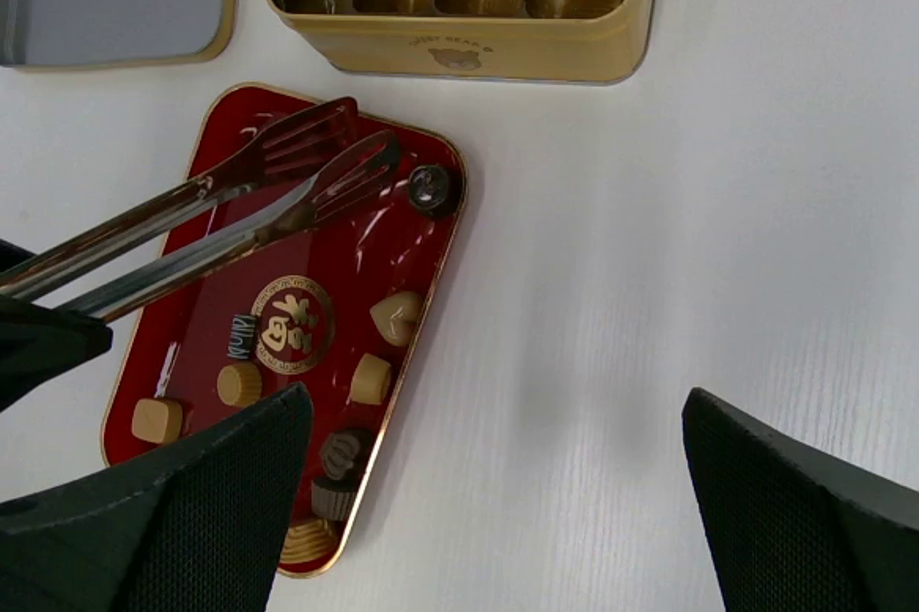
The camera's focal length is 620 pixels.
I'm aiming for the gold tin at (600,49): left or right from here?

right

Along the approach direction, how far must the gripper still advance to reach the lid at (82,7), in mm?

334 mm

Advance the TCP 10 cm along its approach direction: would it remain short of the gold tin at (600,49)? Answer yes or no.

yes

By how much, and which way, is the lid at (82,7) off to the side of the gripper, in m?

left by 0.276 m

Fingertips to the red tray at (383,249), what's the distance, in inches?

7.9 in

